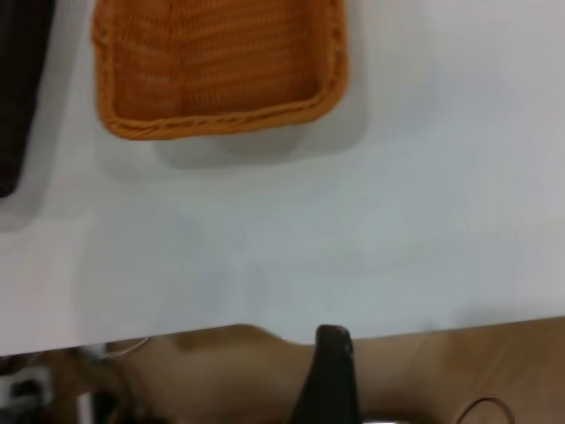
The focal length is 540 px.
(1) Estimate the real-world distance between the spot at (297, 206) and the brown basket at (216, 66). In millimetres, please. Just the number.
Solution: 156
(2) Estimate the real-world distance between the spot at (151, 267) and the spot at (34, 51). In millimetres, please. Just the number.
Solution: 246
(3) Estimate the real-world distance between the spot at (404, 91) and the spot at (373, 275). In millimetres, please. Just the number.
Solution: 157
